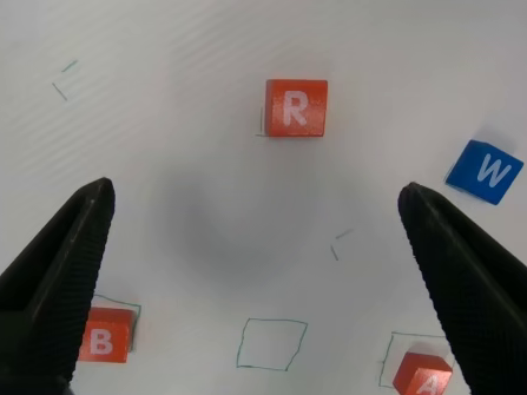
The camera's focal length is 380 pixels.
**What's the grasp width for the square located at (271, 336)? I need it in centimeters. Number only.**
4.2

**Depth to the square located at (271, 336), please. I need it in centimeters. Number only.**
25.8

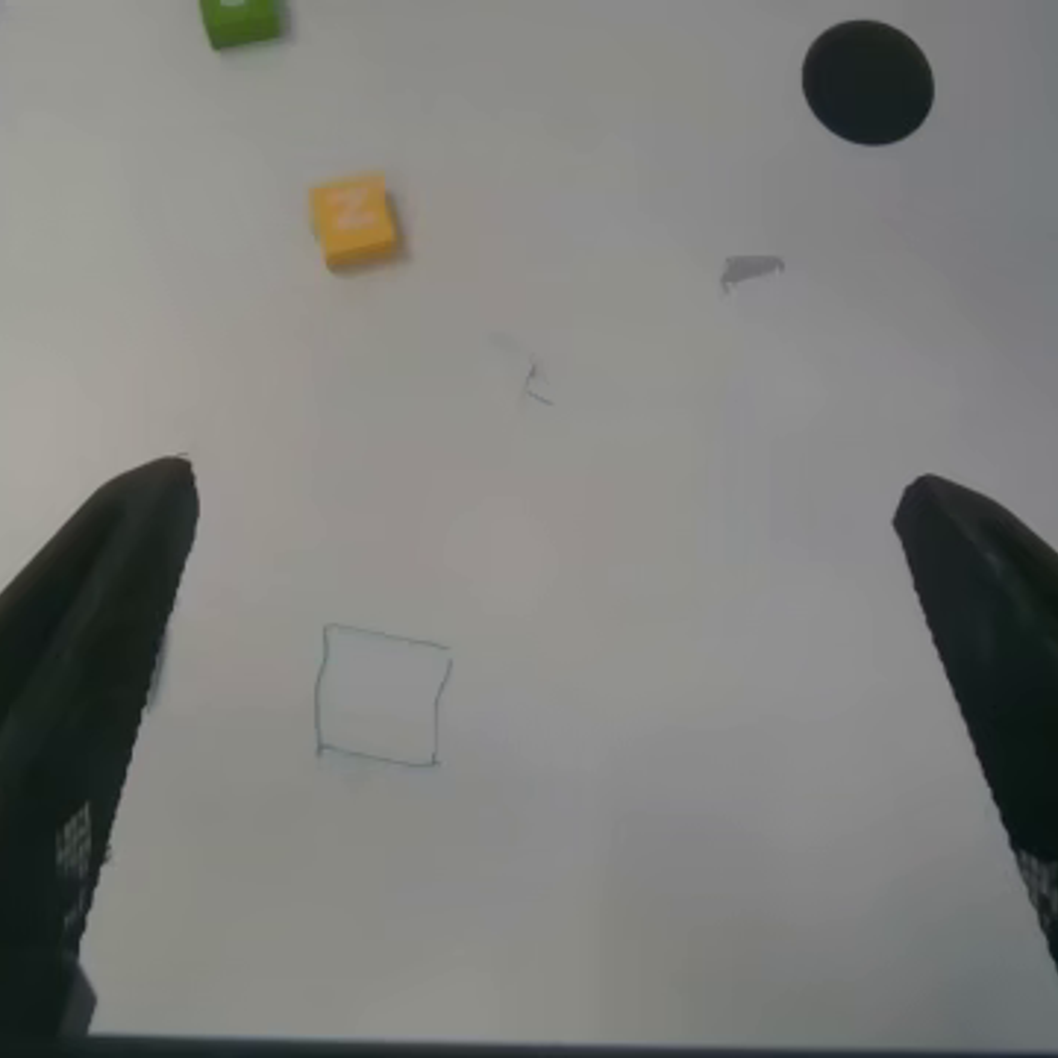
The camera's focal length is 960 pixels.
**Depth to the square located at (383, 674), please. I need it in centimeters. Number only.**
37.2

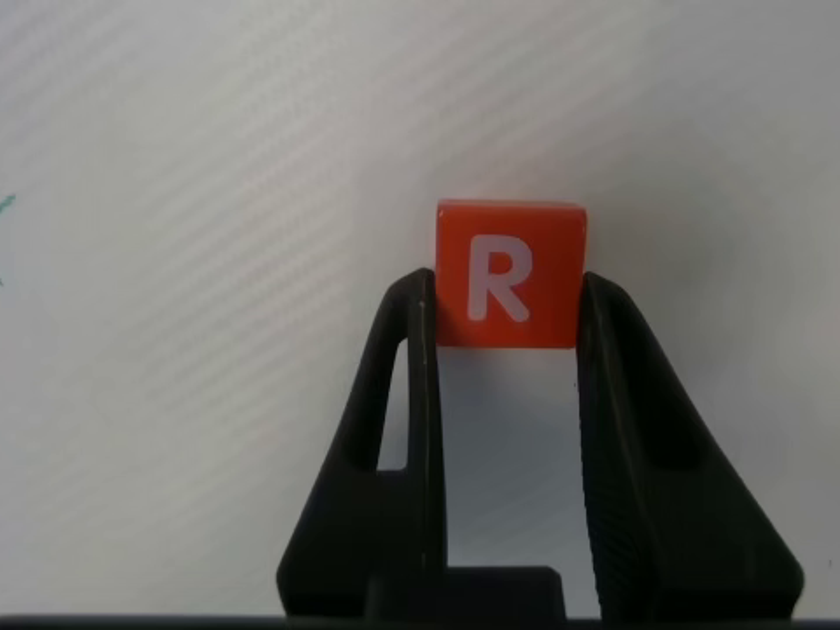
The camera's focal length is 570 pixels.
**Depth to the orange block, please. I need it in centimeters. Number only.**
11.3

